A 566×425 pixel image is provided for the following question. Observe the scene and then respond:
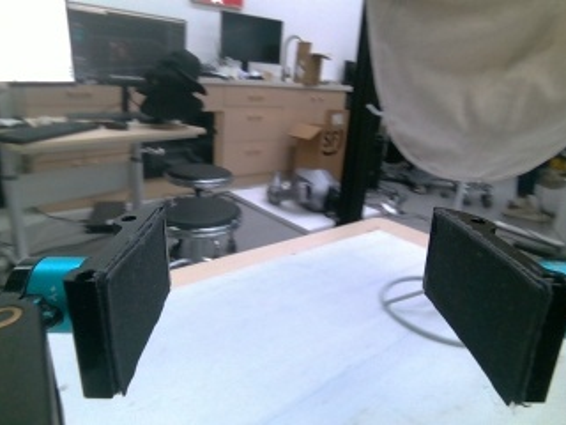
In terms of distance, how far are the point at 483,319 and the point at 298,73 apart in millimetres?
3530

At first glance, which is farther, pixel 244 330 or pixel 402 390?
pixel 244 330

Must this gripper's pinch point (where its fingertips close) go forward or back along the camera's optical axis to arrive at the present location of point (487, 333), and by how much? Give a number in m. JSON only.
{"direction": "back", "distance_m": 0.029}

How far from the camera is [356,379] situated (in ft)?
1.066

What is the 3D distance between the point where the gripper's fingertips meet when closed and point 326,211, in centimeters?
248.3

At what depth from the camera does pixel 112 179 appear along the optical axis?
186.9 centimetres

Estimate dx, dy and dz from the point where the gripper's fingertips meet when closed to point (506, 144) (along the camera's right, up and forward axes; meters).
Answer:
(0.152, 0.054, 0.163)

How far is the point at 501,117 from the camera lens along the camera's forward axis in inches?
10.57

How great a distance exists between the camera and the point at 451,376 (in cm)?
34.1

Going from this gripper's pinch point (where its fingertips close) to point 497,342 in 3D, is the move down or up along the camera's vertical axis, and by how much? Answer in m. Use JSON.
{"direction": "down", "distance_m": 0.020}

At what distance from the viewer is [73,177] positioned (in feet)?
5.656

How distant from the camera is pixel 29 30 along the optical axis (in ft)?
4.391

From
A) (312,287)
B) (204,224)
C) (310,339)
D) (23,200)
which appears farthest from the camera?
(23,200)

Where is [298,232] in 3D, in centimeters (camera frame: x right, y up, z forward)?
(8.5, -12.0, 228.1)

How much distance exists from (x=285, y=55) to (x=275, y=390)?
3.739 metres

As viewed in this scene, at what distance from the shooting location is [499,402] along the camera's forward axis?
0.318 m

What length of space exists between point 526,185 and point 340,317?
9.981ft

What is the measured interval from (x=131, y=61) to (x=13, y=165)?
0.687 m

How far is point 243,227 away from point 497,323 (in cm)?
224.6

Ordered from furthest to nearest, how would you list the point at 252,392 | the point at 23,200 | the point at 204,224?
the point at 23,200, the point at 204,224, the point at 252,392

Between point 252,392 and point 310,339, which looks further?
point 310,339

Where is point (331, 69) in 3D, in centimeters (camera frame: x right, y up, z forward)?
(50.3, 149.3, 403.9)

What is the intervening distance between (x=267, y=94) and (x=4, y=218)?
200.1 cm

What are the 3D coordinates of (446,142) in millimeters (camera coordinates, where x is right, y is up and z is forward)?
(120, 52, 290)

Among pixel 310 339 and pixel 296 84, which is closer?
pixel 310 339

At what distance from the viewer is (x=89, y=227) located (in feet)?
6.629

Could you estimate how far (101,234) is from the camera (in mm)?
2033
